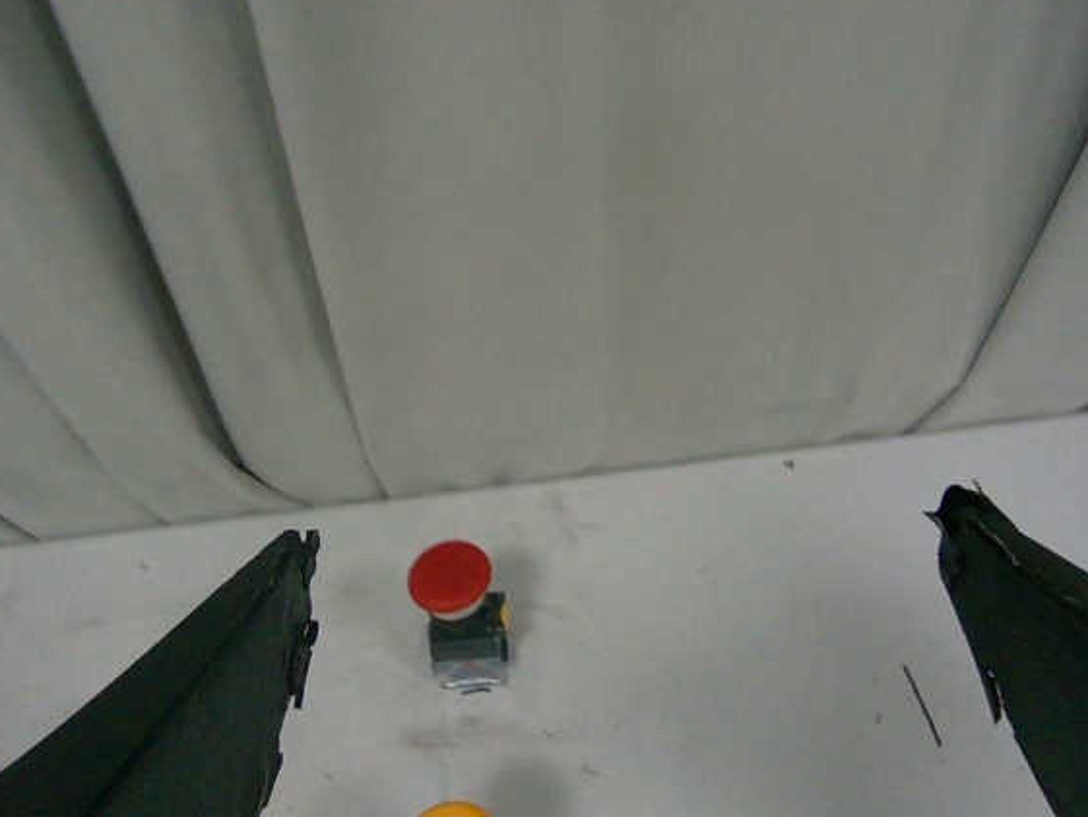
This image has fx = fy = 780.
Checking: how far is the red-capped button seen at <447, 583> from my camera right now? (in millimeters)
roughly 340 millimeters

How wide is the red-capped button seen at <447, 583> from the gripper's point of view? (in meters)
roughly 0.04 meters

